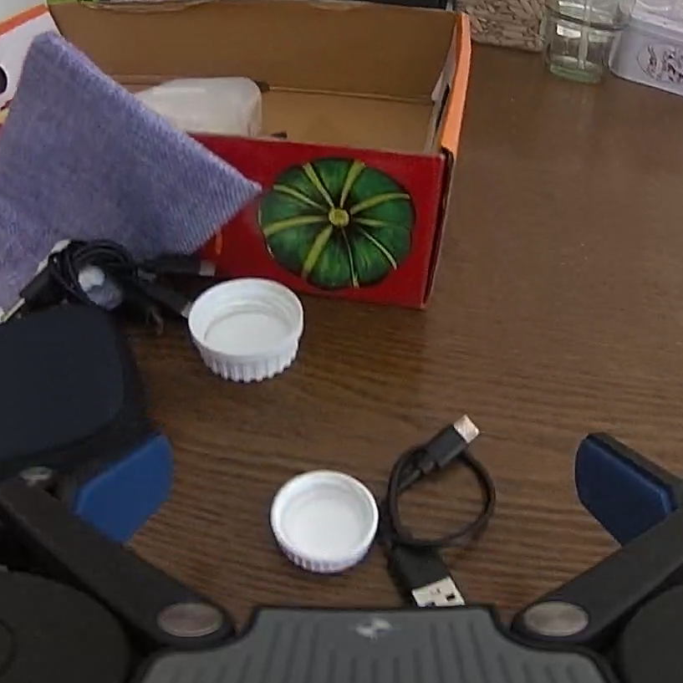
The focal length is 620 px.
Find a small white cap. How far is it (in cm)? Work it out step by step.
Pixel: (325, 520)
Endpoints: (269, 522), (378, 522)
Size in pixels = 378 - 269 = 109 px
True size ≈ 3.1 cm
Distance = focal length · true size / size in pixels = 620 · 3.1 / 109 = 17.6 cm
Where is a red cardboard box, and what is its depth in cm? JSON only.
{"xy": [359, 230], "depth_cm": 23.0}
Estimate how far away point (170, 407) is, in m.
0.205
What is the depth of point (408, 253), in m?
0.234
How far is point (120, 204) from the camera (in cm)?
22.8
